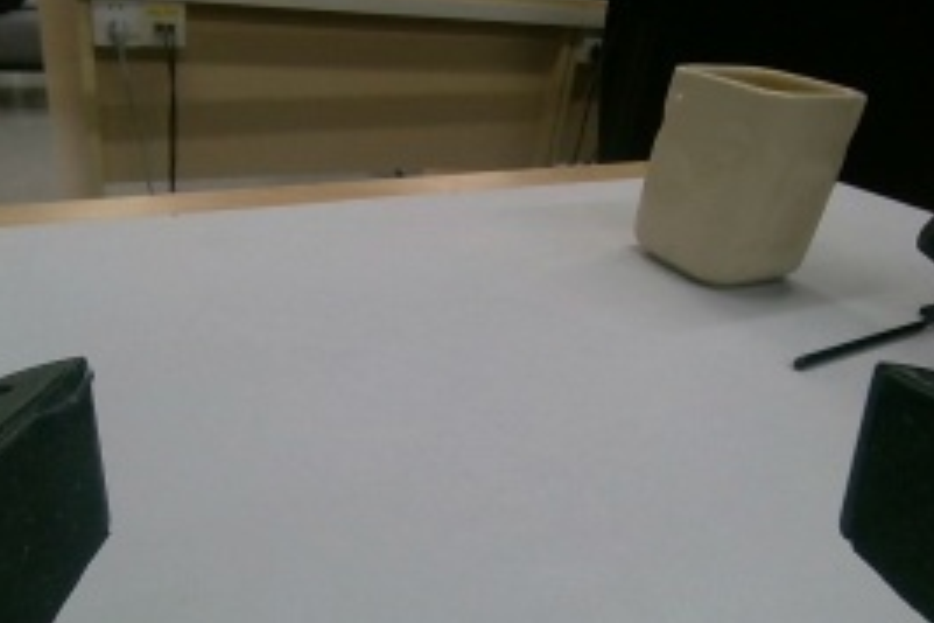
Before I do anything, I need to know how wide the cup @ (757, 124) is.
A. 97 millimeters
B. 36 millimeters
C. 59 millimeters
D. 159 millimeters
A.
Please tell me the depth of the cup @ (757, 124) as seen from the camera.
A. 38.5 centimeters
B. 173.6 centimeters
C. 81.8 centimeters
A.
